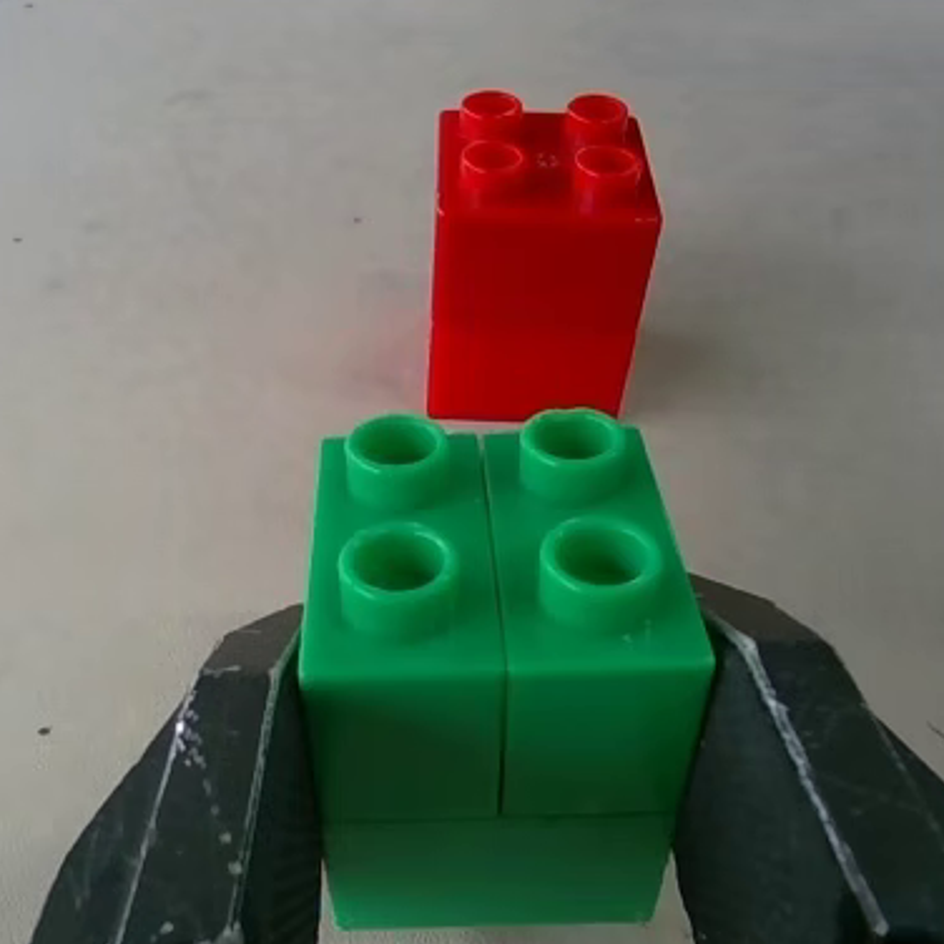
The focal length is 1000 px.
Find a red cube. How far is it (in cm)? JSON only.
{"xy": [548, 257], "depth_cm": 14.2}
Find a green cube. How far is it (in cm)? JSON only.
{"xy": [490, 699], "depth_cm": 7.9}
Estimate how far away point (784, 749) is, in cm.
6.7
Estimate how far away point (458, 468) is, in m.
0.097
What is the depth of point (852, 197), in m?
0.197
